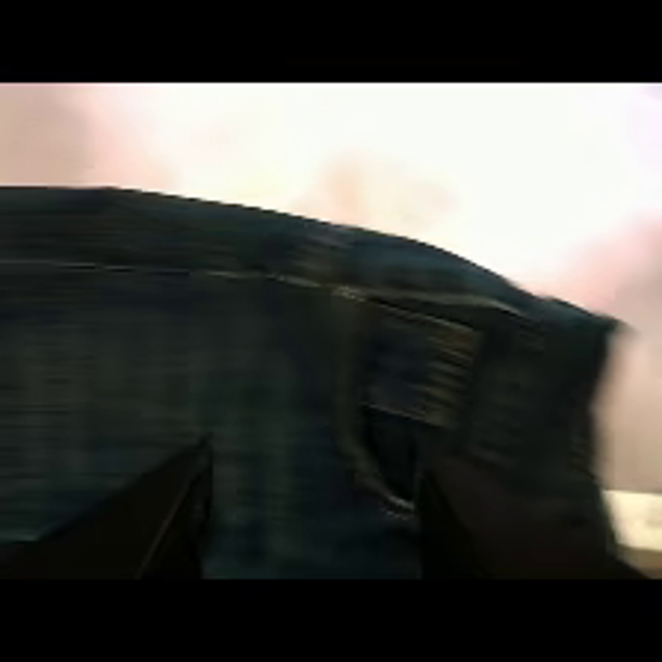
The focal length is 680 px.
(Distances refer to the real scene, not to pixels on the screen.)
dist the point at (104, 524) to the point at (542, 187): 0.253 metres.
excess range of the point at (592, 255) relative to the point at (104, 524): 0.178 metres.
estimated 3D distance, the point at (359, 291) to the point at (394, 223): 0.043 metres.
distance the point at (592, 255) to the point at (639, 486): 0.105 metres.
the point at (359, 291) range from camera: 0.297 metres.
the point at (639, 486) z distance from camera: 0.303 metres.
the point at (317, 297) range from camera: 0.298 metres.
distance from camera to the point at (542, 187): 0.297 metres.
